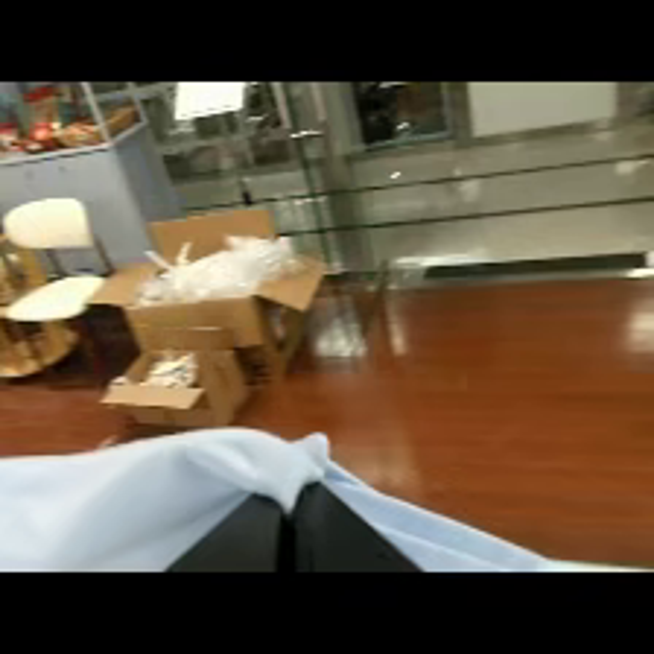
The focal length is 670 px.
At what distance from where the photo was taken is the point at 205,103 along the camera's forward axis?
8.070 ft

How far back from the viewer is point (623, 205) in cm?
257.6

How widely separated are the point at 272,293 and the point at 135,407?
62.4 cm

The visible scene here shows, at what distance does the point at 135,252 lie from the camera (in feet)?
9.377

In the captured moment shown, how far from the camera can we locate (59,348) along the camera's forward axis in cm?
290.8

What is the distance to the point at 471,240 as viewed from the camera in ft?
9.173

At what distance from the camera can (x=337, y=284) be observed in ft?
9.504

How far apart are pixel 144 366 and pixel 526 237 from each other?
1612 mm

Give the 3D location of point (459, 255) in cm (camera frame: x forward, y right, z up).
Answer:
(282.7, 74.3, 46.1)

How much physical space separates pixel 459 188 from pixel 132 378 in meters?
1.532

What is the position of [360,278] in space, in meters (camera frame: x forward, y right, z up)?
(2.922, 0.336, 0.375)

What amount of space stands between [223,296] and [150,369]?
1.422 ft

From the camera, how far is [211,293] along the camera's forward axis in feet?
7.720

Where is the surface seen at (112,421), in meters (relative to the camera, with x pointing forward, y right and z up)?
(2.497, -0.638, -0.214)

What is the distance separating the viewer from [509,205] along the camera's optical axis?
272.5 cm

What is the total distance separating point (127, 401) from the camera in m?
2.337

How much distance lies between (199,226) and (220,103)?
0.452 meters

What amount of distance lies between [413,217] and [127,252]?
4.029 feet
